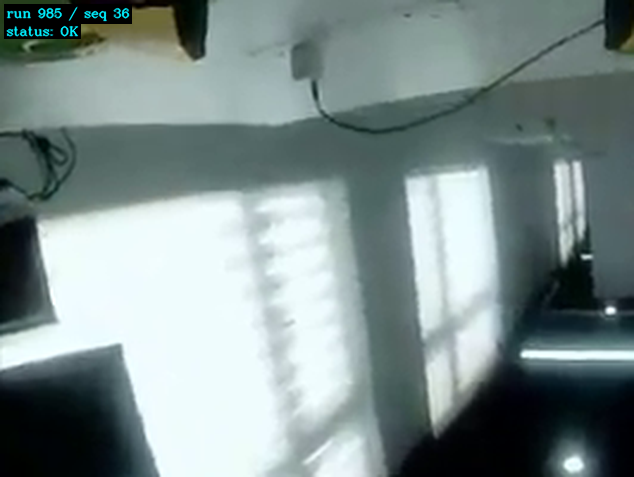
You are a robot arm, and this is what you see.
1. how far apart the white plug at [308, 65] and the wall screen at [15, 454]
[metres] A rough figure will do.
Measured in 3D, the distance from the white plug at [308, 65] to the wall screen at [15, 454] is 0.9 m.
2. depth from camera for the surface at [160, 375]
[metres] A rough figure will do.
The picture puts the surface at [160, 375] at a depth of 1.6 m.
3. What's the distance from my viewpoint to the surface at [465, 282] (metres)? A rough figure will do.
Looking through the camera, the surface at [465, 282] is about 3.7 m away.
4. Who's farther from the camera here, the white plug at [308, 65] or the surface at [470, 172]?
Between the white plug at [308, 65] and the surface at [470, 172], the greater distance from the camera belongs to the surface at [470, 172].
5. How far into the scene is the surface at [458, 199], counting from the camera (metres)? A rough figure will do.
The distance between the lens and the surface at [458, 199] is 3.7 m.
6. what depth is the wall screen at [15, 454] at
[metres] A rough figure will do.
Looking through the camera, the wall screen at [15, 454] is about 0.8 m away.
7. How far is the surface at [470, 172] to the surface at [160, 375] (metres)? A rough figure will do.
In the real scene, the surface at [470, 172] and the surface at [160, 375] are separated by 3.1 m, point to point.
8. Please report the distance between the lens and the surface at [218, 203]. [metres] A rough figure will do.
The camera sees the surface at [218, 203] at a depth of 1.8 m.
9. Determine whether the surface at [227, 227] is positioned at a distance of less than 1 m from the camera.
no
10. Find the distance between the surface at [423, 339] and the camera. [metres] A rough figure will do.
The camera is separated from the surface at [423, 339] by 3.1 m.
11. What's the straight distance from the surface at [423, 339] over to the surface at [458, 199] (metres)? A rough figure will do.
The distance separating the surface at [423, 339] and the surface at [458, 199] is roughly 1.2 m.
